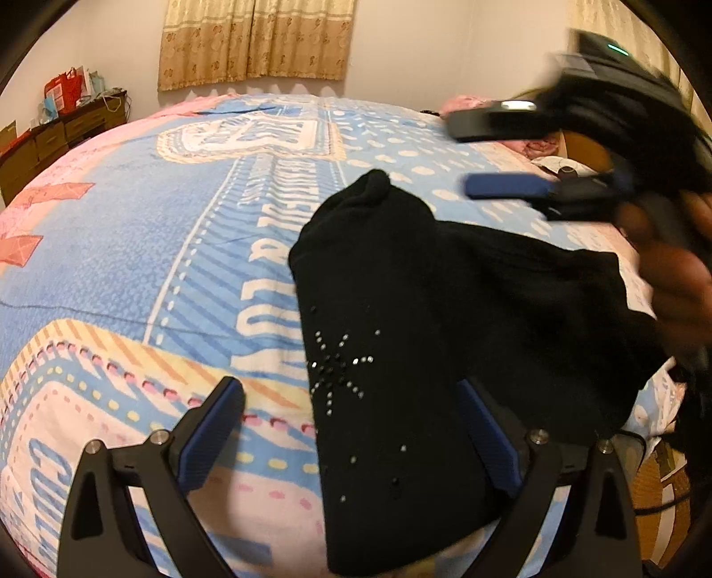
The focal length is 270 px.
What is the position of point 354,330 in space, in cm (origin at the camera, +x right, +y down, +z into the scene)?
(0.3, 1.1, 11.0)

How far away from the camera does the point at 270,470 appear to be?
0.092m

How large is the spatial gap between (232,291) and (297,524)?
121 mm

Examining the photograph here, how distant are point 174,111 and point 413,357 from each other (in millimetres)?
941

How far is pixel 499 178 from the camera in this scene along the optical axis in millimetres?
133

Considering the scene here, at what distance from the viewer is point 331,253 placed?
13.3 cm

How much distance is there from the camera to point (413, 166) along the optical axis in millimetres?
334

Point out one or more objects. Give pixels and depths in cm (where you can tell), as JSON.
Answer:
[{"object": "blue bedspread", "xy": [133, 248], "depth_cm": 15.2}, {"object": "dark dresser", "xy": [62, 129]}]

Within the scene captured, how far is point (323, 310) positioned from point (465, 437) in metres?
0.080

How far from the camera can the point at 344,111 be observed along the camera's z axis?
0.648 m

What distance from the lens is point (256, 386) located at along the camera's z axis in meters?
0.113

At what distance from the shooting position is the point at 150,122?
402 mm

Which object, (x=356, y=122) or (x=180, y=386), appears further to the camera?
(x=356, y=122)

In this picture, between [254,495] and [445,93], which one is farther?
[445,93]

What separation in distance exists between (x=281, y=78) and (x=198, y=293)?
2.238 m

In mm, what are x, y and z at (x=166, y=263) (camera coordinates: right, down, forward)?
(-119, -26, 148)

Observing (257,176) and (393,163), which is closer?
(257,176)

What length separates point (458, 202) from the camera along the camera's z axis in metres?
0.272
